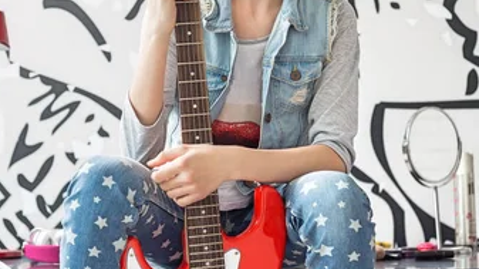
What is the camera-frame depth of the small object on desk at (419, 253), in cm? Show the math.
Edge pixels: (384, 253), (454, 253)
Physical size parallel to the image plane ≈ 12.6 cm
Apparent size = 454 - 384 = 70 px
Focal length ≈ 990 px
Distance = focal length · physical size / apparent size = 990 · 12.6 / 70 = 178.2 cm
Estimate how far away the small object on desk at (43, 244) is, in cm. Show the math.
Edge pixels: (22, 246), (59, 247)
Physical size parallel to the image plane ≈ 6.9 cm
Apparent size = √((59 - 22)² + (247 - 246)²) = 37 px
Distance = focal length · physical size / apparent size = 990 · 6.9 / 37 = 184.6 cm
